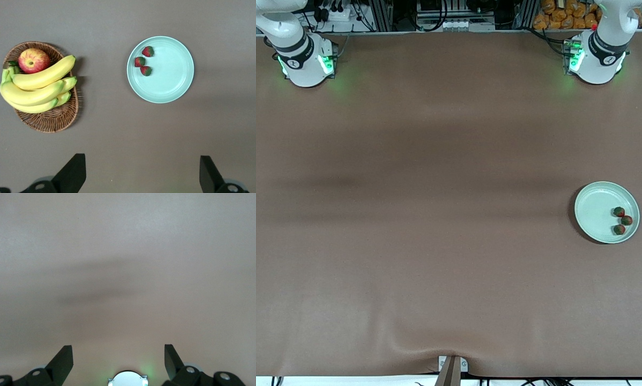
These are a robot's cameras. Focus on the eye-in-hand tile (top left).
**how wide the plate at (169,78) is, in millimetres?**
Roughly 200 mm.

**How far into the scene is the plate at (169,78), counting from the camera, in millimetres?**
Roughly 601 mm.

